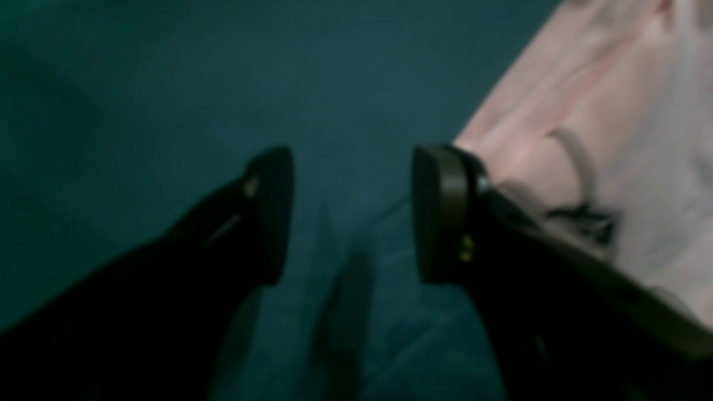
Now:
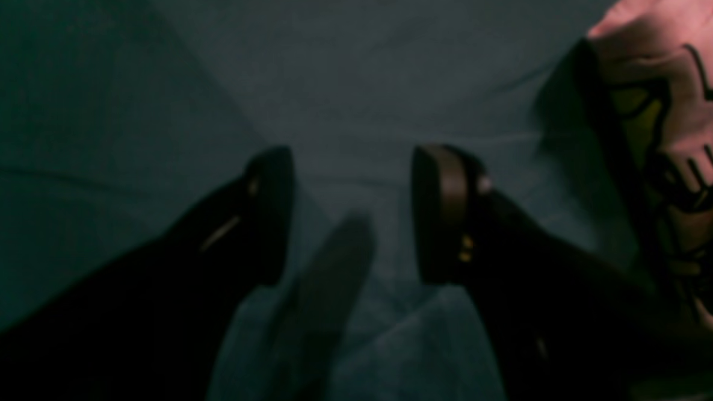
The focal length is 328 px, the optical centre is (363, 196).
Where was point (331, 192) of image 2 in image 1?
[248, 326]
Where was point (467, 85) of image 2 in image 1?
[340, 225]
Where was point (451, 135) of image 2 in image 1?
[338, 265]
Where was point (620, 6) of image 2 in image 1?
[463, 136]
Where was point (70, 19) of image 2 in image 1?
[24, 241]
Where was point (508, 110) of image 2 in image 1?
[384, 237]
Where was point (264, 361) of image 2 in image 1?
out of view
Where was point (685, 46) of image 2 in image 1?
[504, 187]
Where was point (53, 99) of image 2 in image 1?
[26, 296]
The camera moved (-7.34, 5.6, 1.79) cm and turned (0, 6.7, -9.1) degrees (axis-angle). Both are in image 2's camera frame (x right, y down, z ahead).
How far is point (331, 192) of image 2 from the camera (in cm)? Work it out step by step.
In image 1: (248, 326)
Lens distortion: small
With the camera's turn undone = (248, 326) rotated by (0, -6.7, 9.1) degrees = (182, 309)
Parallax in x = 182 - 331 = -149 px
Pixels from centre = 182 - 363 = -181 px
Depth = (focal length * move right - pixels from centre * move ahead) / parallax = (328 * (-7.34) - (-181) * 1.79) / (-149) = (-2407.52 - (-323.99)) / (-149) = -2083.53 / (-149) = 14.0 cm
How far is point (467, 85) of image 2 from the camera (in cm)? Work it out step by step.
In image 1: (340, 225)
Lens distortion: small
With the camera's turn undone = (340, 225) rotated by (0, -6.7, 9.1) degrees = (297, 218)
Parallax in x = 297 - 467 = -170 px
Pixels from centre = 297 - 363 = -66 px
Depth = (focal length * move right - pixels from centre * move ahead) / parallax = (328 * (-7.34) - (-66) * 1.79) / (-170) = (-2407.52 - (-118.14)) / (-170) = -2289.38 / (-170) = 13.5 cm
